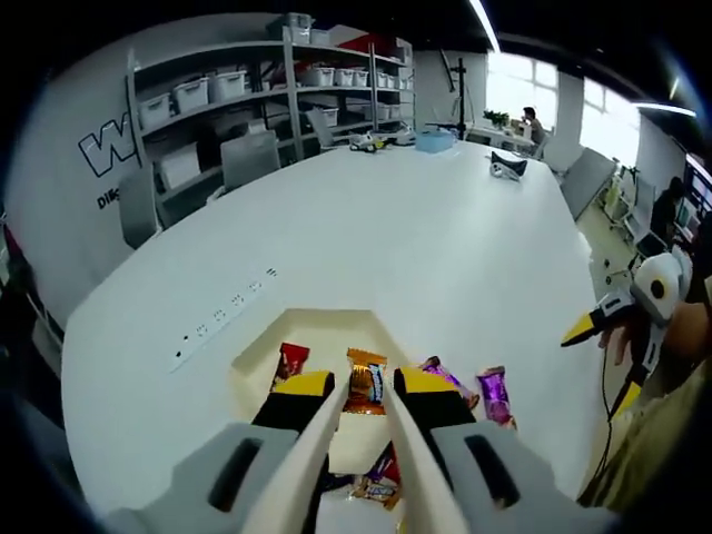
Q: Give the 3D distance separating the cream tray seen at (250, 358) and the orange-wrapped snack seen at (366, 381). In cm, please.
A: About 19.7 cm.
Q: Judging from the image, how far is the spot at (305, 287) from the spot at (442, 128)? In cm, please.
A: About 162.4 cm.
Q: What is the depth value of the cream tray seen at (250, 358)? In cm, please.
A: About 25.7 cm.
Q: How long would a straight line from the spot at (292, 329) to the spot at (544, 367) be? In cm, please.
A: About 35.9 cm.
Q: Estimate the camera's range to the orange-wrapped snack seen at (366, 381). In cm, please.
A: About 12.9 cm.
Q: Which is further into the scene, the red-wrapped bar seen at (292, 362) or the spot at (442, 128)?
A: The spot at (442, 128).
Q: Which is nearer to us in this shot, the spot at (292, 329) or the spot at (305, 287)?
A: The spot at (292, 329).
